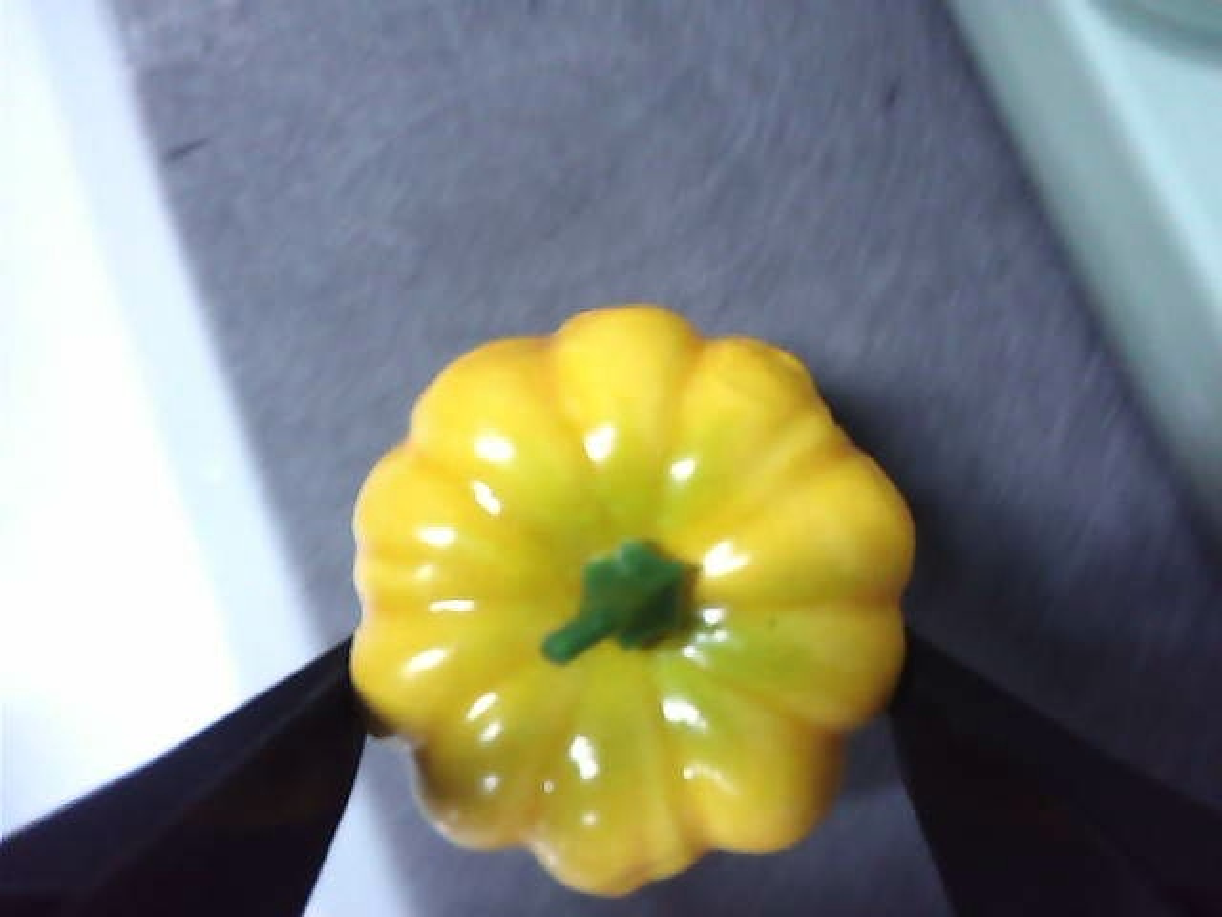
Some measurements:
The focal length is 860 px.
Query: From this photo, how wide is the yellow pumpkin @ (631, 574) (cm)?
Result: roughly 6.6 cm
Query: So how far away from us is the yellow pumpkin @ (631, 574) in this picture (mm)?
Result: Its depth is about 93 mm.
